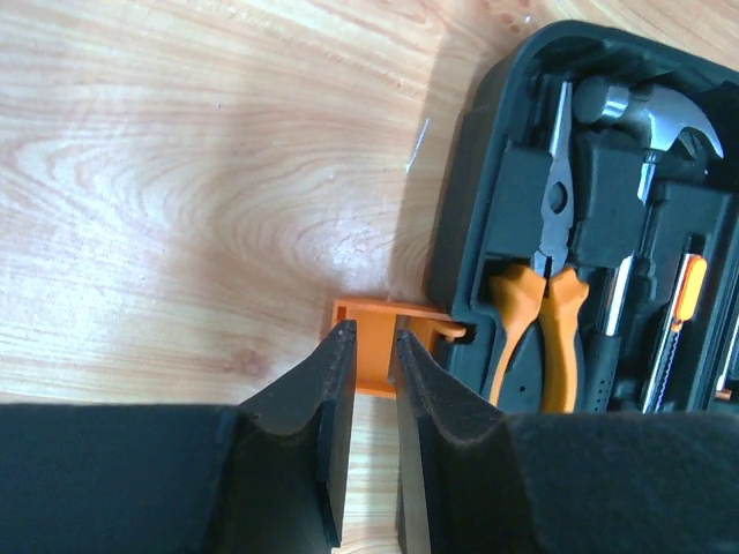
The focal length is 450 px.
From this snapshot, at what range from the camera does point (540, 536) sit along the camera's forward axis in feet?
0.097

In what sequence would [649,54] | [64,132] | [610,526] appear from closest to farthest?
[610,526]
[64,132]
[649,54]

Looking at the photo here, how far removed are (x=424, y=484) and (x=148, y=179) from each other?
0.422 ft

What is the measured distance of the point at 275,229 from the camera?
161mm

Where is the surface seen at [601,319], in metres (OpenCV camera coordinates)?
(0.102, 0.017, 0.203)

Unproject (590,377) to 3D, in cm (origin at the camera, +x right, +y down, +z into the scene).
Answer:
(9.8, 4.4, 20.5)

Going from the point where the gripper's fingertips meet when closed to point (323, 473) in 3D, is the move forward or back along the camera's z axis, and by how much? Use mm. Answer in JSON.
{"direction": "back", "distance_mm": 72}

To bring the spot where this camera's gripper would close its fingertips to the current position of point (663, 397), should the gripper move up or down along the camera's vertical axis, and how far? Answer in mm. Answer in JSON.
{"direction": "down", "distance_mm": 39}

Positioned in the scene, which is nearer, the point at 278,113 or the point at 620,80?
the point at 278,113

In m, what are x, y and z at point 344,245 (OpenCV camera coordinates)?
(-0.012, -0.014, 0.172)

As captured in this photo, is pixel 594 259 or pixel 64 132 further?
pixel 594 259

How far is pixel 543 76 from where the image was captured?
0.178 meters

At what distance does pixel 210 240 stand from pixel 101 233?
1.30 inches

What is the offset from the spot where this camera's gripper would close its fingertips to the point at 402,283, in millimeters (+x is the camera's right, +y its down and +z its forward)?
(11, -18, 34)

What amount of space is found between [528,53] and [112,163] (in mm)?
136

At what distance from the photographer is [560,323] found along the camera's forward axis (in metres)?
0.183

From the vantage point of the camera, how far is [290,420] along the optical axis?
0.073 m

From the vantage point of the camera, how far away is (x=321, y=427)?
75 mm

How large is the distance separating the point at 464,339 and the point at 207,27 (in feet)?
0.441

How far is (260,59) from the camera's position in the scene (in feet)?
0.484

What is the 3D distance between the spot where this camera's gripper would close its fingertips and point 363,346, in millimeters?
26

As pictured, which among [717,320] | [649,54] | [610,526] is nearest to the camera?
[610,526]

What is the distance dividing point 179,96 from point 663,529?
0.516 feet

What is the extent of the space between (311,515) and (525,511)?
0.143 ft

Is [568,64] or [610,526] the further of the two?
[568,64]

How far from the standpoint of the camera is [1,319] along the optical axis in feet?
0.449

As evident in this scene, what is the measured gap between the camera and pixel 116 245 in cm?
14.4
